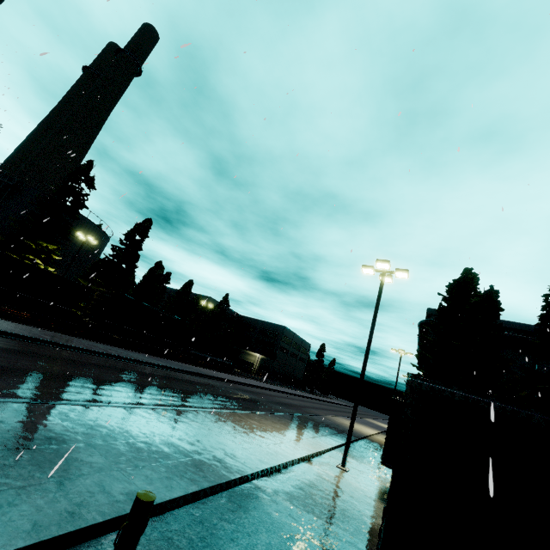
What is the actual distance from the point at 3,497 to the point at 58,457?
150 centimetres

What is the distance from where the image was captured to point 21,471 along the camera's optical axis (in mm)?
4582

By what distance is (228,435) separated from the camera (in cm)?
1072

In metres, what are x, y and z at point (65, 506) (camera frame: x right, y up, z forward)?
(-3.16, -3.49, 4.15)

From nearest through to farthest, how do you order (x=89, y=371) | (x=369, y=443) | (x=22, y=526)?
(x=22, y=526) → (x=89, y=371) → (x=369, y=443)

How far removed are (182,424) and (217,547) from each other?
601cm

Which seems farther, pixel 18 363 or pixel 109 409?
pixel 18 363

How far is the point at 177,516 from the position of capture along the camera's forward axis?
17.1ft

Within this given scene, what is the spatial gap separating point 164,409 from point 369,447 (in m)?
17.0

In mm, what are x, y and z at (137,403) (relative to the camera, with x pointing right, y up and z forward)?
(-5853, -5486, 11742)

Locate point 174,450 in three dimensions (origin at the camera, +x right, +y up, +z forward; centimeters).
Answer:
(-276, -481, 752)

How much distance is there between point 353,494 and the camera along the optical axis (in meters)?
9.55

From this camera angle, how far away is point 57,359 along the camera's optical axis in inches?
571

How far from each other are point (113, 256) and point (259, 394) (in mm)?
27049

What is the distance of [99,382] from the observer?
12859mm

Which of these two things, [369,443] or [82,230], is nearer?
[369,443]

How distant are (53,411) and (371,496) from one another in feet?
35.3

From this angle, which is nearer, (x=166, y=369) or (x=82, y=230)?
(x=166, y=369)

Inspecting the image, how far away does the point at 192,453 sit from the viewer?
7.79 m

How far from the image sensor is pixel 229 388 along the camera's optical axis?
93.8 feet

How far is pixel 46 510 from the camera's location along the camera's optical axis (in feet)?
13.0

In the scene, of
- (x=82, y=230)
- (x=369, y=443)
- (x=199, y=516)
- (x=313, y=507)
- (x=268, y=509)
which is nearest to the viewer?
(x=199, y=516)

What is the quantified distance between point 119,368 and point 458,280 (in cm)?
2658
